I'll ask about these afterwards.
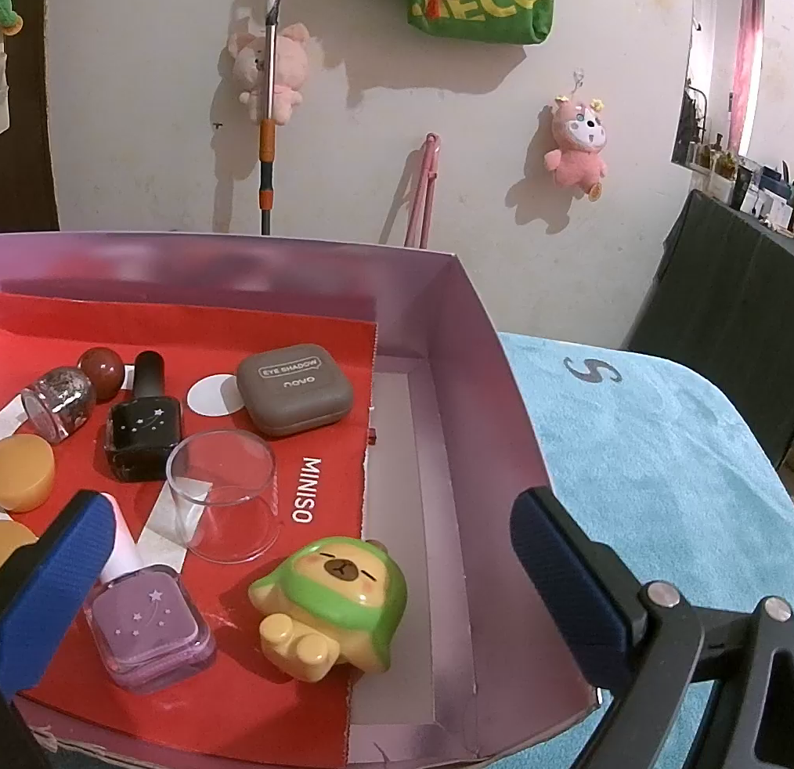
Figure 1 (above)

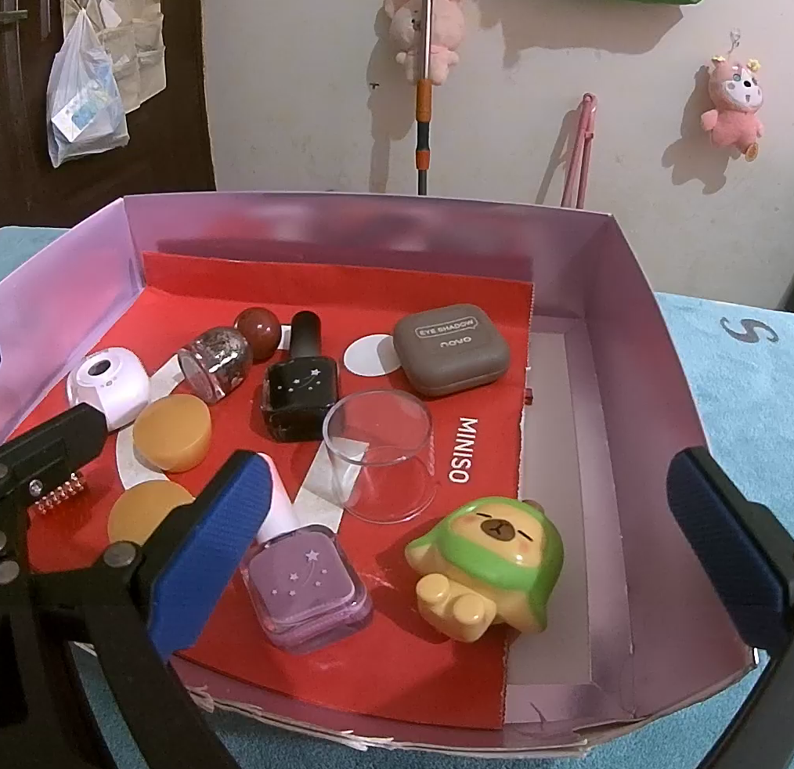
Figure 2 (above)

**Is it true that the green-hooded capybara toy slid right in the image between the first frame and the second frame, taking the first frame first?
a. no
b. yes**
b

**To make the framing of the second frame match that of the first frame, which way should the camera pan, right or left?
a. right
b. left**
a

